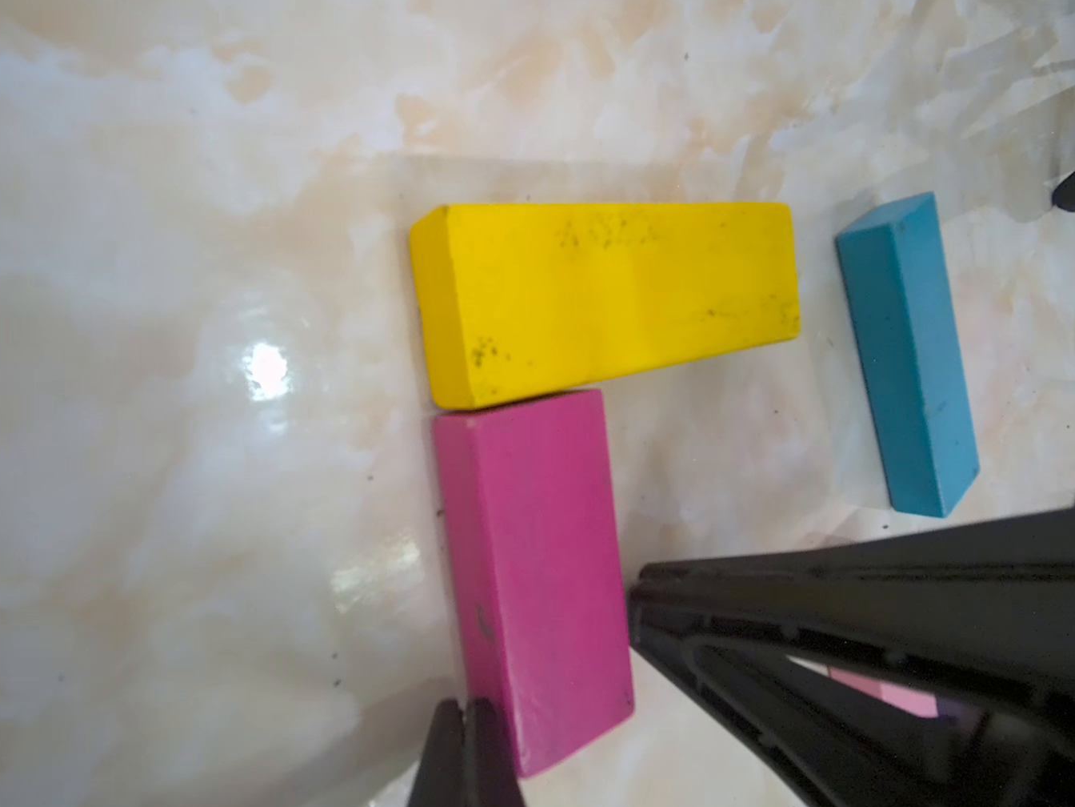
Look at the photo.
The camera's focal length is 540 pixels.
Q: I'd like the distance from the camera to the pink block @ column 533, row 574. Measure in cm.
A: 9.0 centimetres
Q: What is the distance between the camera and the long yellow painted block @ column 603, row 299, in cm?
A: 9.5 centimetres
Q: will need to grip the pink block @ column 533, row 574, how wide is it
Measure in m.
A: 0.031 metres
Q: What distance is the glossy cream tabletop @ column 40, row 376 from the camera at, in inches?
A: 2.7 inches
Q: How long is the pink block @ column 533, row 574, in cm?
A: 5.9 centimetres
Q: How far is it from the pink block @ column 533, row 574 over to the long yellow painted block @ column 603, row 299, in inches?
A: 1.8 inches
